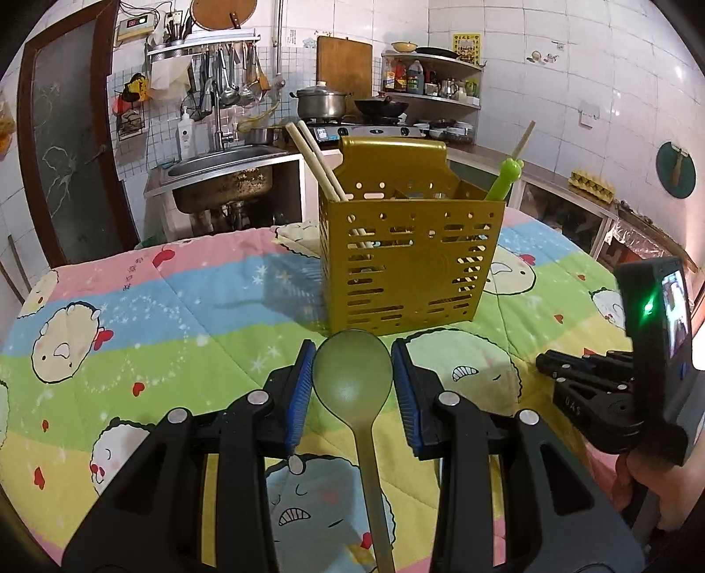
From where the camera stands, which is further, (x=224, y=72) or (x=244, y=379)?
(x=224, y=72)

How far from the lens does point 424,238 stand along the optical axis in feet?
0.659

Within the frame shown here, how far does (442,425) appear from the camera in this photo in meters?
0.067

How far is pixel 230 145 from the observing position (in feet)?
3.959

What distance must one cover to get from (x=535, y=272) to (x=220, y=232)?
142.8 cm

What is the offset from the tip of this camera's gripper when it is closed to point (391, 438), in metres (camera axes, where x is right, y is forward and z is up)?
(0.028, 0.036, -0.076)

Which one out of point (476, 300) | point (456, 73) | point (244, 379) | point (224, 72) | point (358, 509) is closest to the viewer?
point (358, 509)

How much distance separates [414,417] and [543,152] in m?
2.032

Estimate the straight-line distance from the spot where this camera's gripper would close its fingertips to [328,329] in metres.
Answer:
0.123

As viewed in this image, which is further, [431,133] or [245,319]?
[431,133]

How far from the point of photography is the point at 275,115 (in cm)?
129.5

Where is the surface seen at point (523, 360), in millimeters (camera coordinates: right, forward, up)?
(165, 218, -77)

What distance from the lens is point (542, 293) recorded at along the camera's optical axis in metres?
0.290

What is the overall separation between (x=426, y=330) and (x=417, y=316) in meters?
0.020

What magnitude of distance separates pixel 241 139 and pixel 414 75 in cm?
129.2

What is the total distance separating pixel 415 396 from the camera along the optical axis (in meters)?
0.077

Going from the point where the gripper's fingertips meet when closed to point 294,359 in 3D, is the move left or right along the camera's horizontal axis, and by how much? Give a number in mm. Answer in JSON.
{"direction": "left", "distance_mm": 49}

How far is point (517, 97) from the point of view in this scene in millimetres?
1309

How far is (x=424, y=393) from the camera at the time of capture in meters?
0.079

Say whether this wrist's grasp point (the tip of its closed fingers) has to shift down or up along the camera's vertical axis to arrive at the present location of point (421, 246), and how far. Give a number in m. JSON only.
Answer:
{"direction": "up", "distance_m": 0.061}

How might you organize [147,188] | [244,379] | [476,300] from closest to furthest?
[244,379] < [476,300] < [147,188]

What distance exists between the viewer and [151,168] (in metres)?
1.040

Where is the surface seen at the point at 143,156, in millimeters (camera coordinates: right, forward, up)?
(-1069, 976, 637)

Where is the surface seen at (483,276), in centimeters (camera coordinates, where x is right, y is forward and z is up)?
(12.5, 24.0, 0.4)

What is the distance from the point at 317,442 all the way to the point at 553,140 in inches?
80.00

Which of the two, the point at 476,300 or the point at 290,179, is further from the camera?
the point at 290,179

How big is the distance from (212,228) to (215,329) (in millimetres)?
1333
